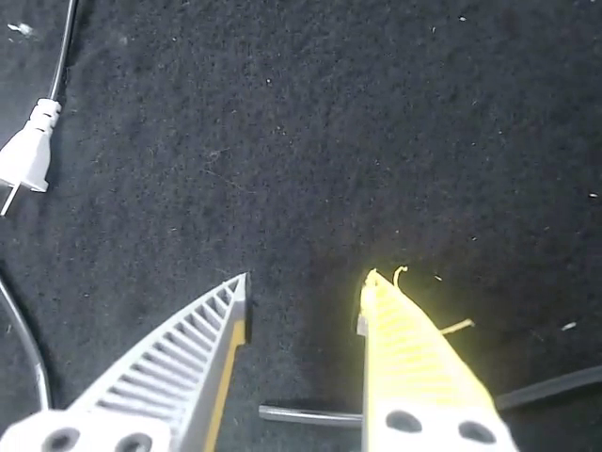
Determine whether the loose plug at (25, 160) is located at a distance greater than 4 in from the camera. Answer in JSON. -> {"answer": true}
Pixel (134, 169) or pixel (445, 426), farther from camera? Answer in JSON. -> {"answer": "pixel (134, 169)"}
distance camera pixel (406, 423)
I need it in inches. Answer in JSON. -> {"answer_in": 3.1}
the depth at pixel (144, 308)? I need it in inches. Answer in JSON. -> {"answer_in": 6.2}
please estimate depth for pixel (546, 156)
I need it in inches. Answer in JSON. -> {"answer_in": 5.4}
